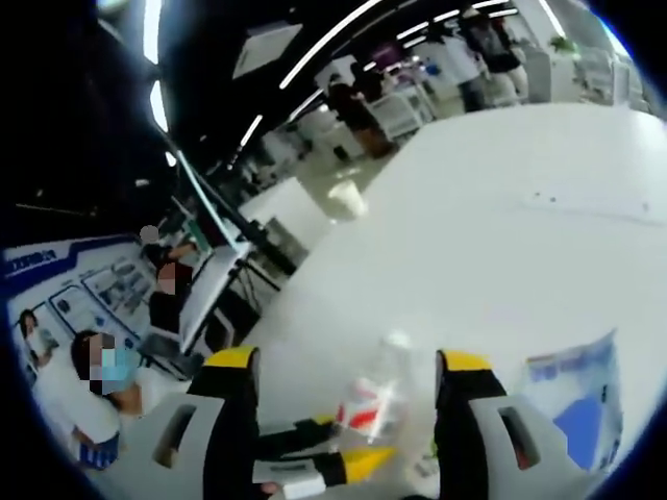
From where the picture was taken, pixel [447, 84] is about 122.4 inches away.
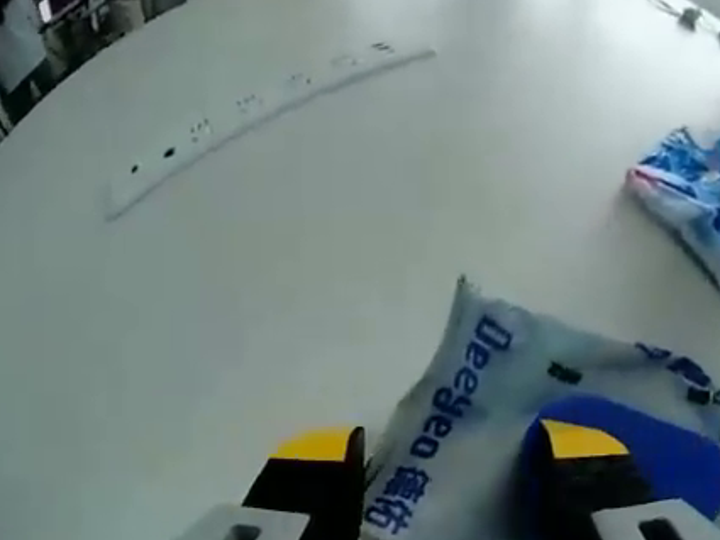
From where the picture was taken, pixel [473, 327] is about 4.8 inches away.
